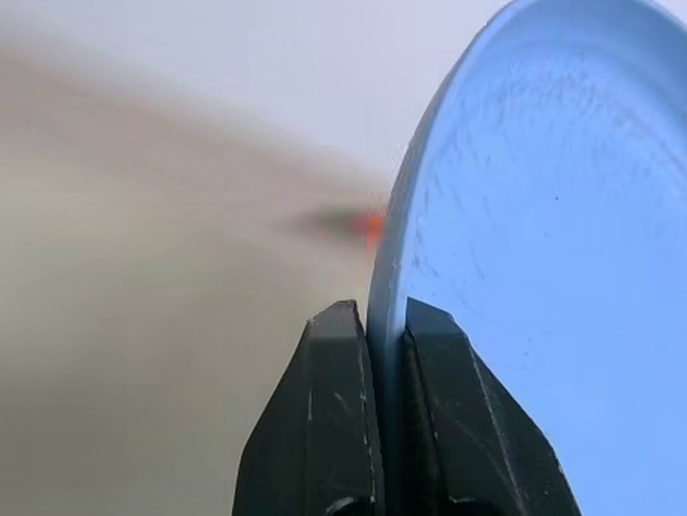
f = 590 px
what is distance of the surface at (635,208) to the camera
17.3 cm

Compute the norm of the vector from the plate at (588,311) to the surface at (440,338).
8.5 cm

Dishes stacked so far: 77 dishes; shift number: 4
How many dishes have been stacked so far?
So far, 77 dishes have been stacked.

camera to the surface at (478,153) distance pls
13.2 cm

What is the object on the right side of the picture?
It is a light blue, rounded dish that looks like a plate, with some scuff marks on its surface.

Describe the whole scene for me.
Two dark gripper jaws at the bottom are pinching the edge of a light blue, plate-like dish that fills the right side of the view. The background is very blurry, with a beige-grey area on the left, a paler area above it, and a small smudge of red and green near the middle.

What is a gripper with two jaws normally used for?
It is used for grasping and holding objects so they can be picked up and moved.

